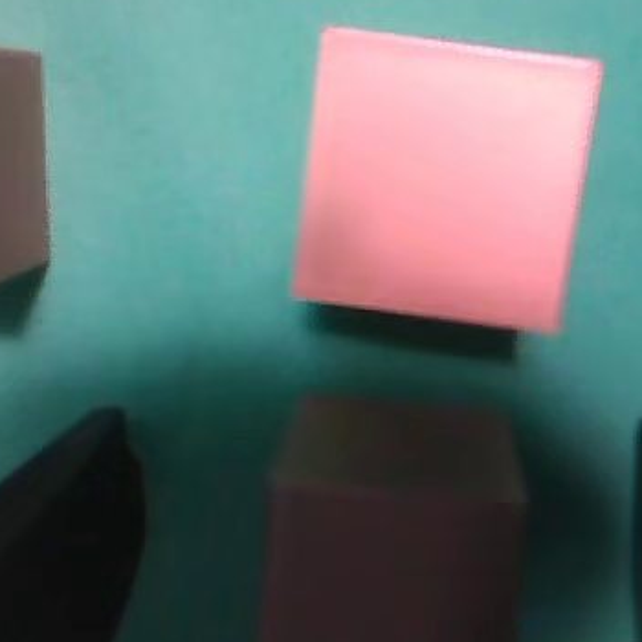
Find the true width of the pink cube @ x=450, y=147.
About 3.0cm
